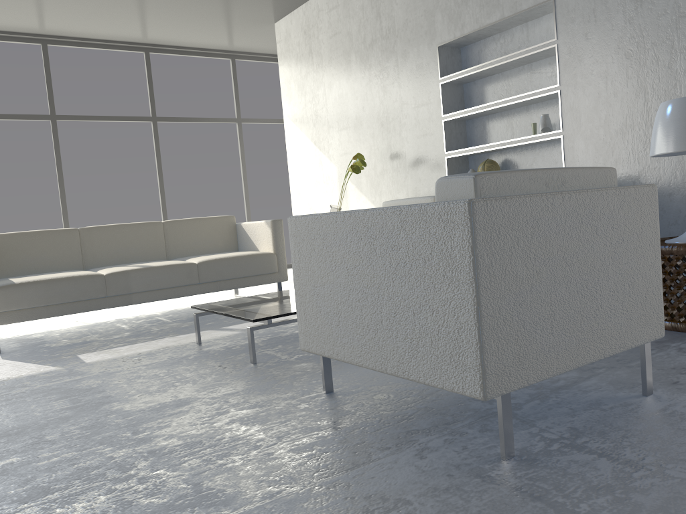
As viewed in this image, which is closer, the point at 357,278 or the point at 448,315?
the point at 448,315

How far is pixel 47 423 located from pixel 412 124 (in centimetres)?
321

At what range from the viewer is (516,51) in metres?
3.51

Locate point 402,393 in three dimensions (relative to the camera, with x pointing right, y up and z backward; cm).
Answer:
(19, -44, -190)

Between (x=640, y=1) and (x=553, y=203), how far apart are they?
6.88ft

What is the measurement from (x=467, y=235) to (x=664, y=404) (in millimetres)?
817

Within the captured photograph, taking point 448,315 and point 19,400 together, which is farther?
point 19,400

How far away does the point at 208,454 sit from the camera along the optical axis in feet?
5.03

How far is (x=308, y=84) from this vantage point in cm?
543

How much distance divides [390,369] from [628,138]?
218 cm

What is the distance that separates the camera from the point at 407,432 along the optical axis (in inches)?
61.6

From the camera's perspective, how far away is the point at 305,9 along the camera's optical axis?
533 centimetres

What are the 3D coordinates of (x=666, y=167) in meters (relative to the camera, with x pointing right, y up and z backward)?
(1.57, 0.43, -2.88)

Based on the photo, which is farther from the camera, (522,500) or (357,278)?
(357,278)

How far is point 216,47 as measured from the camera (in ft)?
21.1

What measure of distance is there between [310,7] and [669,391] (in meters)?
4.58

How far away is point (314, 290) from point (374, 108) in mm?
3153

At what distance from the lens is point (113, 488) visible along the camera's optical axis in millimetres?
1378

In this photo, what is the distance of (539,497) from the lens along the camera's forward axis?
116cm

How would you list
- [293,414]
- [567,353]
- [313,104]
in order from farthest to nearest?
[313,104] > [293,414] > [567,353]

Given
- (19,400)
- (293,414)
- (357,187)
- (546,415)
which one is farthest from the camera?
(357,187)

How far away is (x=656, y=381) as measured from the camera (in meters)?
1.79

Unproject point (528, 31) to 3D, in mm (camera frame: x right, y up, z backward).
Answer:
(1150, 1403, -3687)
